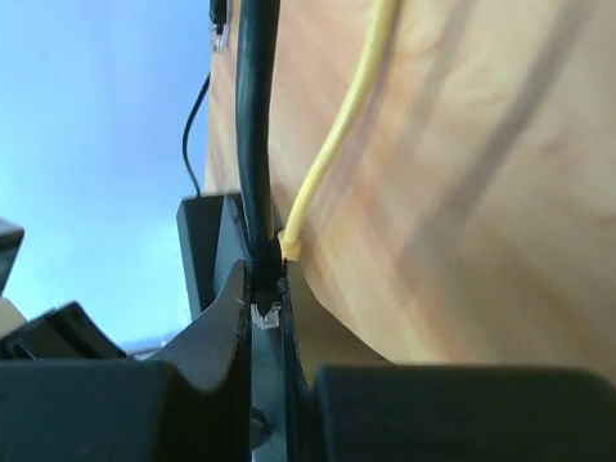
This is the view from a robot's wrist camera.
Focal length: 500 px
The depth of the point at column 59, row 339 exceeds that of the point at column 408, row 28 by 9 centimetres.
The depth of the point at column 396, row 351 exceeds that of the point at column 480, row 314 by 4 centimetres.
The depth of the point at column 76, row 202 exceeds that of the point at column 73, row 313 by 26 centimetres.
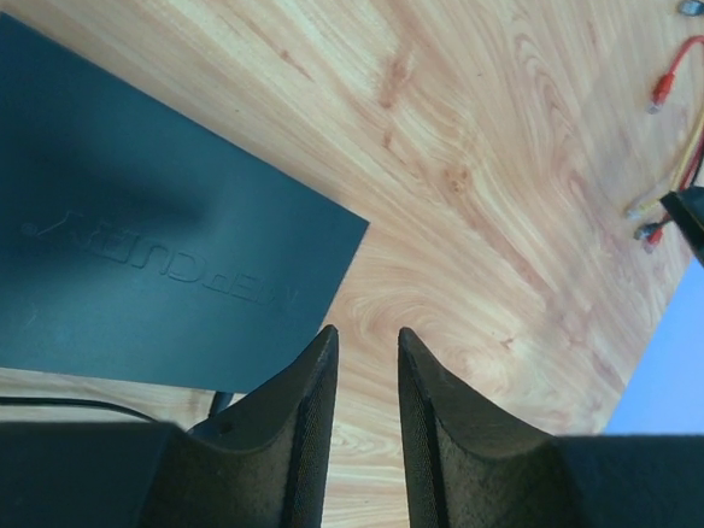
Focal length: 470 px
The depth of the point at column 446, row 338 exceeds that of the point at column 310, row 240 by 15 centimetres.
